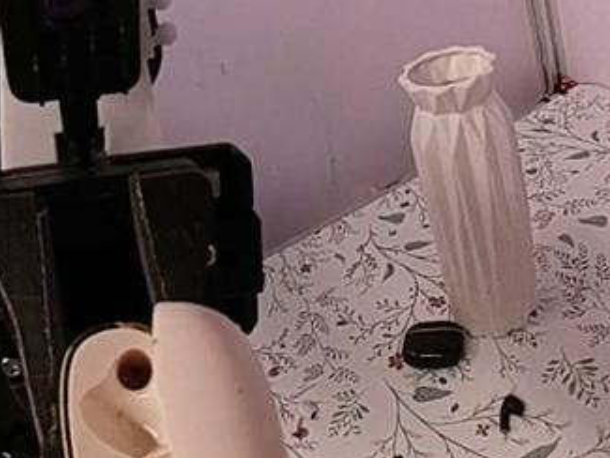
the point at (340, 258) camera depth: 27.4 inches
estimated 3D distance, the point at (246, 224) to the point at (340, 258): 19.9 inches
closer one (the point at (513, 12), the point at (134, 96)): the point at (134, 96)
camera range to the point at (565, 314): 20.9 inches
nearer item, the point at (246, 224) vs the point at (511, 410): the point at (246, 224)
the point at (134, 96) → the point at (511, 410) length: 15.8 inches
